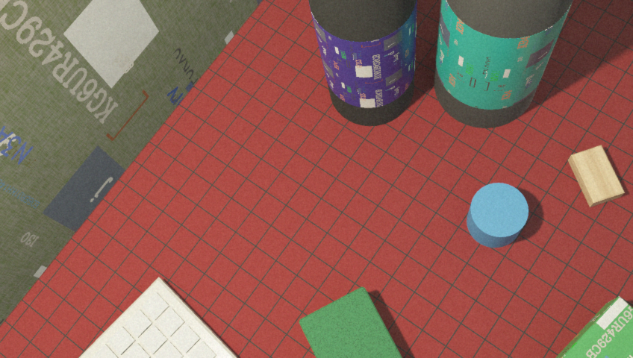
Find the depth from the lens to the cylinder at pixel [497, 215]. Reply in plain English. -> Approximately 56cm.
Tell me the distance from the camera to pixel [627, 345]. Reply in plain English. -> Somewhere near 51cm.
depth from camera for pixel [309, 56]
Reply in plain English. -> Around 66cm.
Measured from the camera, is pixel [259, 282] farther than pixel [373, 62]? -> Yes.
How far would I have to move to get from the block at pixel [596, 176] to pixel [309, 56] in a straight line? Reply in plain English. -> Looks like 27cm.
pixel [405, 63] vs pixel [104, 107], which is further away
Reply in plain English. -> Pixel [104, 107] is further.
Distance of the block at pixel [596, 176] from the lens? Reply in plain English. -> That's 58cm.
